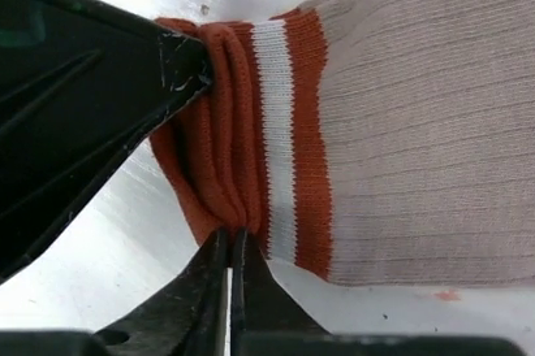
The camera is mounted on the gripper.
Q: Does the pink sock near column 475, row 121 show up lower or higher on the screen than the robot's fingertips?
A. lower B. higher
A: B
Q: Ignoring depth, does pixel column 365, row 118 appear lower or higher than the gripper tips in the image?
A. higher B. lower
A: A
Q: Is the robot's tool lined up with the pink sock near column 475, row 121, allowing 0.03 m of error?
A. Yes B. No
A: B
